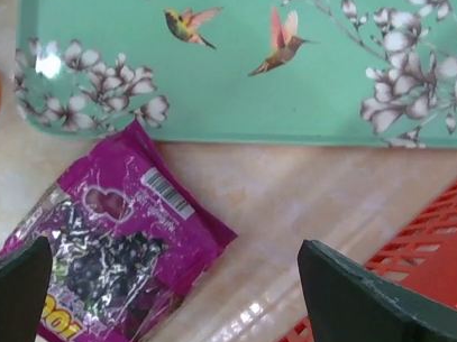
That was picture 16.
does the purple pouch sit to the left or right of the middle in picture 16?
Left.

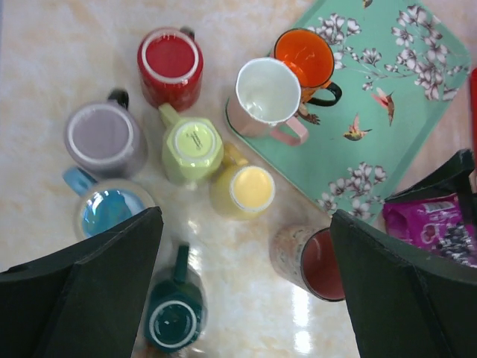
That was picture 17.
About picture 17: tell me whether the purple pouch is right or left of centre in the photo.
Right.

